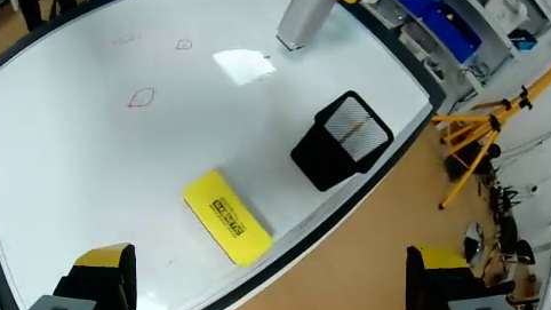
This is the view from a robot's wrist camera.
Operator: With the gripper opened to 70 millimeters, will the eraser fit between the fingers?
(A) No
(B) Yes
Robot: (B)
Operator: Estimate the distance between the camera and the eraser.
(A) 475 millimeters
(B) 248 millimeters
Robot: (B)
Operator: How long would the eraser be if I held it up to a ruler?
(A) 24 millimeters
(B) 110 millimeters
(C) 233 millimeters
(D) 52 millimeters
Robot: (B)
